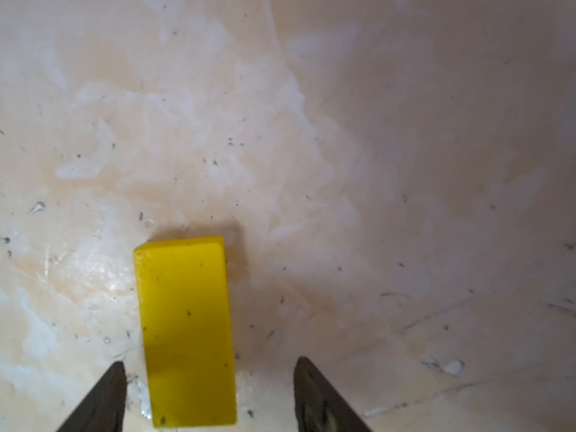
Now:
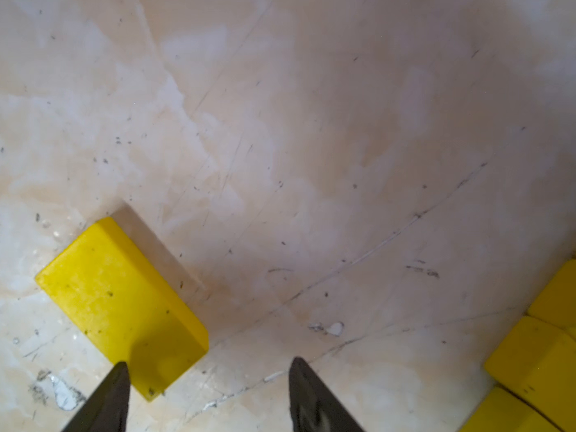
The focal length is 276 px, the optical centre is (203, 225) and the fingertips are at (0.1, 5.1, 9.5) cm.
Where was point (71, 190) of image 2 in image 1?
[177, 191]
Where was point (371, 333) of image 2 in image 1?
[497, 377]
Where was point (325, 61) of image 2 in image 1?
[468, 64]
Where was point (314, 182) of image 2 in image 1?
[445, 199]
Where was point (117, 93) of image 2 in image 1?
[234, 92]
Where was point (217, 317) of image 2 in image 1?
[319, 339]
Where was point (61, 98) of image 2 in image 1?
[176, 95]
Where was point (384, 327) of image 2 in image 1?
[514, 373]
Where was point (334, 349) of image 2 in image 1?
[450, 391]
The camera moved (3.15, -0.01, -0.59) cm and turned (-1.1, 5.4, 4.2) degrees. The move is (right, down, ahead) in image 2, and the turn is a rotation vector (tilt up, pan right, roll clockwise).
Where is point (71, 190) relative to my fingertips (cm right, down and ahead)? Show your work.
In image 1: (177, 191)
Lens distortion: small
Corrected for the turn = (177, 191) rotated by (1.1, -5.4, -4.2) degrees = (148, 188)
Shift in x = 148 - 71 = 77 px
Pixels from centre = 148 - 203 = -55 px
Depth = (focal length * move right - pixels from centre * move ahead) / shift = (276 * 3.15 - (-55) * (-0.59)) / 77 = (869.4 - 32.45) / 77 = 836.95 / 77 = 10.9 cm
Right of the camera = (x - centre x) * depth / focal length = (71 - 203) * 10.9 / 276 = -5.2 cm
Down from the camera = (y - centre y) * depth / focal length = (190 - 225) * 10.9 / 276 = -1.4 cm
From the fingertips = (right, down, depth) - fingertips = (-5.2, -1.4, 10.9) - (0.1, 5.1, 9.5) = (-5.3, -6.5, 1.4) cm
Would the fingertips close on that exact spot? no
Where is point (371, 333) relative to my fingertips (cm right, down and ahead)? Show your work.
In image 1: (497, 377)
Lens distortion: small
Corrected for the turn = (497, 377) rotated by (1.1, -5.4, -4.2) degrees = (453, 338)
Shift in x = 453 - 371 = 82 px
Pixels from centre = 453 - 203 = 250 px
Depth = (focal length * move right - pixels from centre * move ahead) / shift = (276 * 3.15 - 250 * (-0.59)) / 82 = (869.4 - (-147.5)) / 82 = 1016.9 / 82 = 12.4 cm
Right of the camera: about 7.5 cm
Down from the camera: about 4.5 cm
From the fingertips = (right, down, depth) - fingertips = (7.5, 4.5, 12.4) - (0.1, 5.1, 9.5) = (7.4, -0.6, 2.9) cm
Would the fingertips close on that exact spot? no
